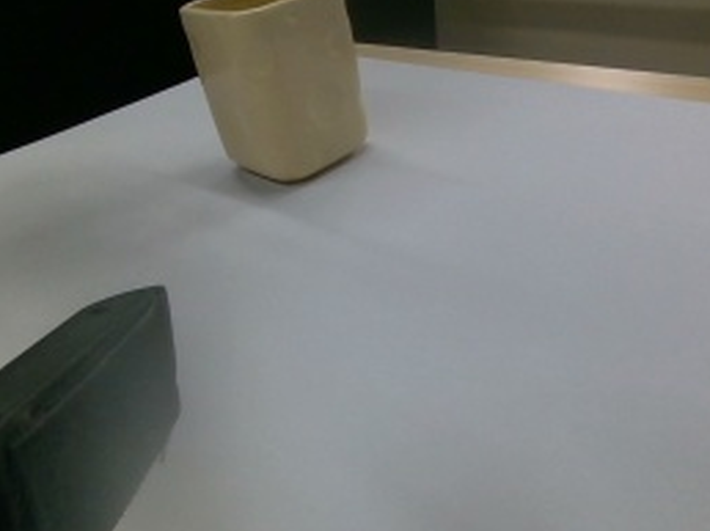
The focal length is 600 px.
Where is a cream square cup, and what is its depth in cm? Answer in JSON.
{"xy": [271, 34], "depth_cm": 33.4}
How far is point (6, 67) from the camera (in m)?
0.80
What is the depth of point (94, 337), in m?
0.07
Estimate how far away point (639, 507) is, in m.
0.18
